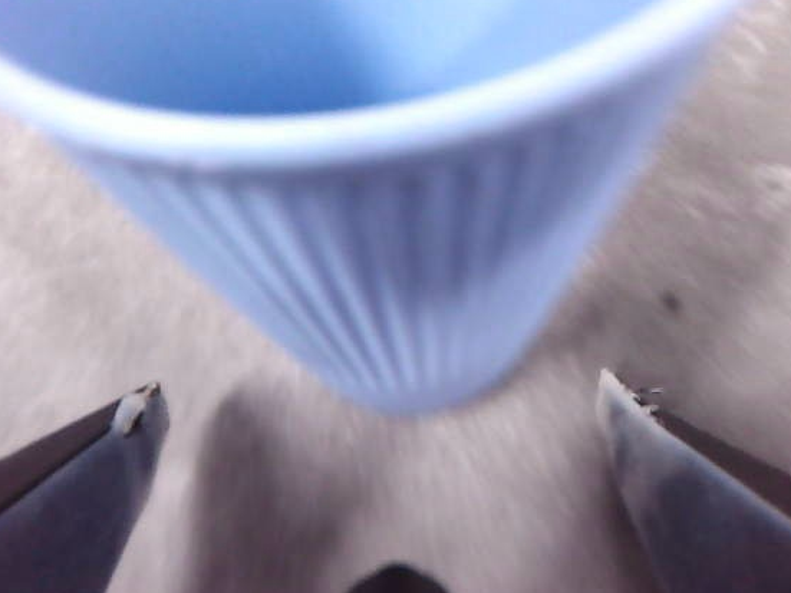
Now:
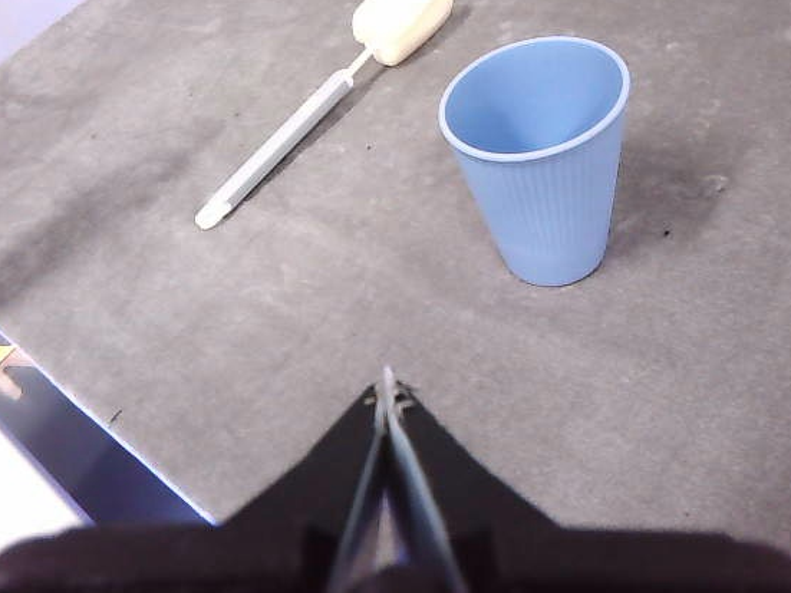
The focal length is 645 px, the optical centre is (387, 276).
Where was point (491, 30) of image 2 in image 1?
out of view
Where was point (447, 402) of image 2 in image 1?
out of view
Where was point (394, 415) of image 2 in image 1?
on the gripper
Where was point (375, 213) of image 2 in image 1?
[32, 160]
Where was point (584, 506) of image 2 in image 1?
out of view
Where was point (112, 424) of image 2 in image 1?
out of view
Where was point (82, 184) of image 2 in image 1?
out of view
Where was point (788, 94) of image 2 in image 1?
out of view
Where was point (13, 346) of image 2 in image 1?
out of view
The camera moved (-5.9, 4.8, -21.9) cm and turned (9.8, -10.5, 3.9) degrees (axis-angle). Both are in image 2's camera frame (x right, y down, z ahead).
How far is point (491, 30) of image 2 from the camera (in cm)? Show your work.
Match in image 1: out of view, so can't triangulate
Depth by eye ≈ 51.4 cm
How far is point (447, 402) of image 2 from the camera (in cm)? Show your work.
Match in image 1: out of view, so can't triangulate
Depth by eye ≈ 32.6 cm
